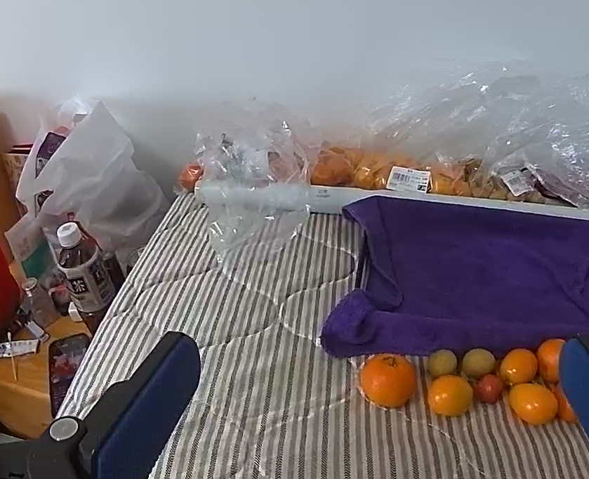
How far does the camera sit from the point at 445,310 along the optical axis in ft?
1.308

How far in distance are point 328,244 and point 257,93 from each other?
0.932ft

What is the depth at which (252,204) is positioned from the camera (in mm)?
494

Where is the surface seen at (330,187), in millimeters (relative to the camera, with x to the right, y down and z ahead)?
(45, -66, 548)

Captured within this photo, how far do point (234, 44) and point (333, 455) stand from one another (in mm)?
559

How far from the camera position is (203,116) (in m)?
0.673

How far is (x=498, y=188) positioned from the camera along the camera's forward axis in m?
0.547

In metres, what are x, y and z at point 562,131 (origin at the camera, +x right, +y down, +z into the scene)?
(0.387, -0.157, 0.528)

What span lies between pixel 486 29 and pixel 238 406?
582mm

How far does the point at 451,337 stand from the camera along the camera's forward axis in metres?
0.344

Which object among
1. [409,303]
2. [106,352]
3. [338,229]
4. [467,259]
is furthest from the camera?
[338,229]

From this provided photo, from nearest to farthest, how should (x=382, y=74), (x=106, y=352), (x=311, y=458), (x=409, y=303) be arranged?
(x=311, y=458) → (x=106, y=352) → (x=409, y=303) → (x=382, y=74)

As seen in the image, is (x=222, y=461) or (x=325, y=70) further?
(x=325, y=70)

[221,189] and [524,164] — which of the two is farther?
[524,164]

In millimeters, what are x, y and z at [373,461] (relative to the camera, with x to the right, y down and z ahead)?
(50, 161, 279)

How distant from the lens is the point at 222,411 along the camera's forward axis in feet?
1.063

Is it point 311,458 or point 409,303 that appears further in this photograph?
point 409,303

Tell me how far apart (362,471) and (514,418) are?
0.132 m

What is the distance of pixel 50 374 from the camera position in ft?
1.793

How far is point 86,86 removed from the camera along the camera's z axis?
2.187 feet

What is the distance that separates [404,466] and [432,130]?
48.0cm

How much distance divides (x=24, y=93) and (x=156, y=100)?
30.5 cm

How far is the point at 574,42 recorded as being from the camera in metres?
0.513
